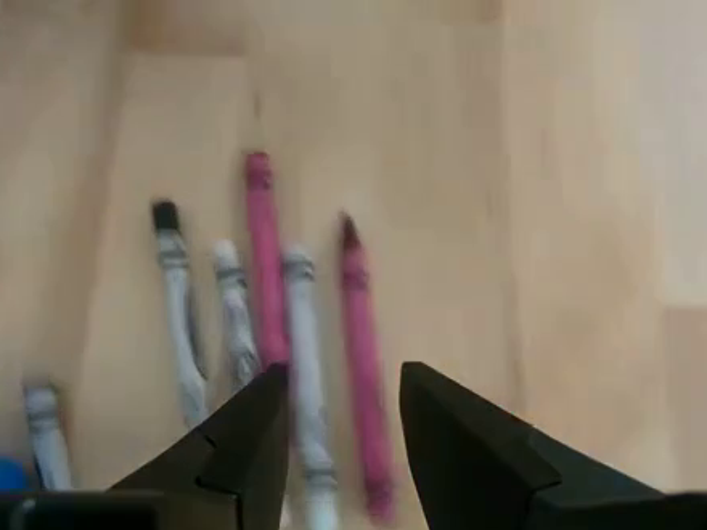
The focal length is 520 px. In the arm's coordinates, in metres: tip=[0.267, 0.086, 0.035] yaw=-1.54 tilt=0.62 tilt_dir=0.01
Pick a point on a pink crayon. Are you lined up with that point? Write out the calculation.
Pink crayon: at (357, 305)
Spot straight below the gripper: (333, 395)
Offset right in the image ~ 0.007 m
Offset up in the image ~ 0.026 m
Image right, in the arm's axes = (cos(yaw), sin(yaw)) = (cos(-1.54), sin(-1.54)) = (0.031, -1.000)
Image up, in the arm's axes = (-sin(yaw), cos(yaw)) = (1.000, 0.031)
Move = offset right * image right + offset up * image up = 0.007 * (0.031, -1.000) + 0.026 * (1.000, 0.031) = (0.026, -0.006) m
New position = tip + move = (0.267, 0.086) + (0.026, -0.006) = (0.293, 0.080) m
Length of the move = sqrt(0.026**2 + (-0.006)**2) = 0.027 m
Lined up (within 0.02 m)? 0.027 >= 0.02, so no
